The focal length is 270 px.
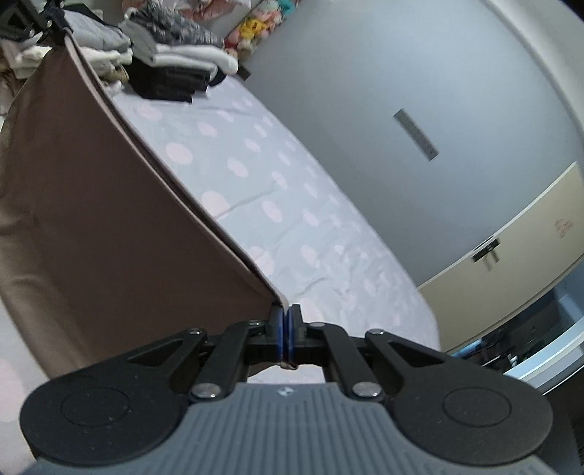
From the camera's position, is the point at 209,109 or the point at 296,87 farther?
the point at 296,87

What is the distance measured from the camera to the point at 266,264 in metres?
0.566

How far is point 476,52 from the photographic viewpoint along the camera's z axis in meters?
1.340

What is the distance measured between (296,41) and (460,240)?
82.59 inches

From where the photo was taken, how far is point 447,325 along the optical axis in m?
2.027

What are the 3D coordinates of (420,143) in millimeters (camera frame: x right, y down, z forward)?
(1008, -766, 1796)

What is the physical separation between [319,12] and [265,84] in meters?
0.833

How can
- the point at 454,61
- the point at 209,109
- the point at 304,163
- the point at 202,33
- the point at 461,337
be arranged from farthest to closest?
1. the point at 461,337
2. the point at 454,61
3. the point at 304,163
4. the point at 209,109
5. the point at 202,33

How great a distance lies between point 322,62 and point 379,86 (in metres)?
0.488

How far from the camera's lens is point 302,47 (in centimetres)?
181.3

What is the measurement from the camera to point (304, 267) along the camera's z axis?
662 mm

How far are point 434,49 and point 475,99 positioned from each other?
50.3 cm

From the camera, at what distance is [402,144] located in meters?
1.847

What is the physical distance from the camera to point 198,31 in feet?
1.814

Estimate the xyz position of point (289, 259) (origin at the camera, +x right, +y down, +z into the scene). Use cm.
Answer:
(0.5, 3.4, 63.6)

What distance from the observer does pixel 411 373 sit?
2.40 inches

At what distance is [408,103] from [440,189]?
69.9 cm

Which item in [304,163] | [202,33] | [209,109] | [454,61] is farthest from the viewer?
[454,61]

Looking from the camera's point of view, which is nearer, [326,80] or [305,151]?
[305,151]

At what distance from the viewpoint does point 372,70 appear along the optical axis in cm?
172.2

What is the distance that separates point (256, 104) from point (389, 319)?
3.701ft

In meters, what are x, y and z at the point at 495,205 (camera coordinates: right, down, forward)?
(1.623, -0.310, 1.657)
